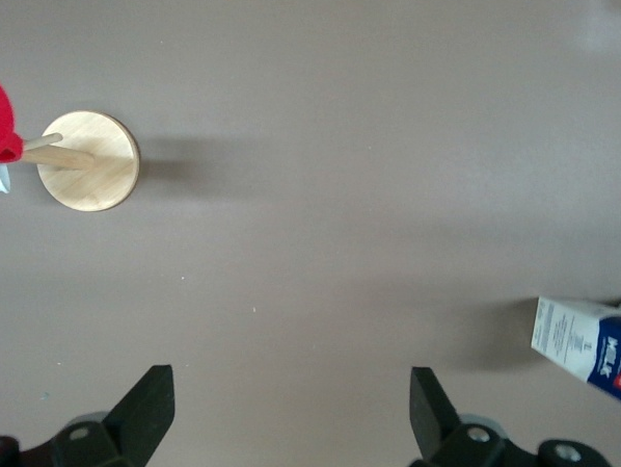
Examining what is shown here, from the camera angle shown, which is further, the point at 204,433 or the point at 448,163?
the point at 204,433

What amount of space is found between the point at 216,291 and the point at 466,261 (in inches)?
13.19

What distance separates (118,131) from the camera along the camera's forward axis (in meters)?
0.505

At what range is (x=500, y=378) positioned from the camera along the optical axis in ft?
1.788

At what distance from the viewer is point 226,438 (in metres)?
0.554

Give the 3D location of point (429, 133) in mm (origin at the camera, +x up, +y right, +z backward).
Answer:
(128, 153, -516)

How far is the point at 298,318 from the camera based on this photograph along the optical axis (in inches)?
21.18

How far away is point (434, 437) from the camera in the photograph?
0.385 feet

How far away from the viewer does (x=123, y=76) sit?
0.510 m

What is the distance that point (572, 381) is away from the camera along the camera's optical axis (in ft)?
1.790

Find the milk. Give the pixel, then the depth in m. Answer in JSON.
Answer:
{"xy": [593, 348], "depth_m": 0.426}

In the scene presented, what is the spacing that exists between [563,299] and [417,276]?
19.6cm

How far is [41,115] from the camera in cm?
51.5

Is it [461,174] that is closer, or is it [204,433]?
[461,174]

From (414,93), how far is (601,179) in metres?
0.273

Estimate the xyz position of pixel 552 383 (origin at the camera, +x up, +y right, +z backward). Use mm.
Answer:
(-208, 337, -546)

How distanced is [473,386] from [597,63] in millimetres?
452
